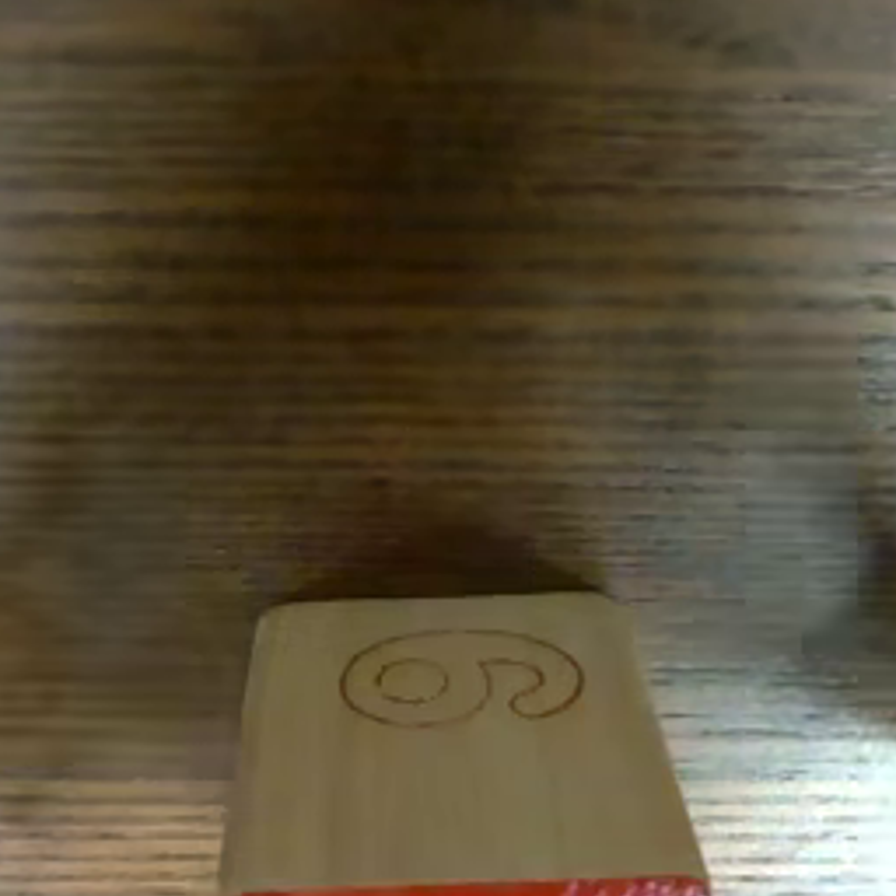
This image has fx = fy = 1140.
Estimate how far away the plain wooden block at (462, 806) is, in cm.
7.3
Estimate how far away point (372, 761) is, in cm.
7.7
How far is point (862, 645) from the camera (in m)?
0.10
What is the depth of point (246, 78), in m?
0.08
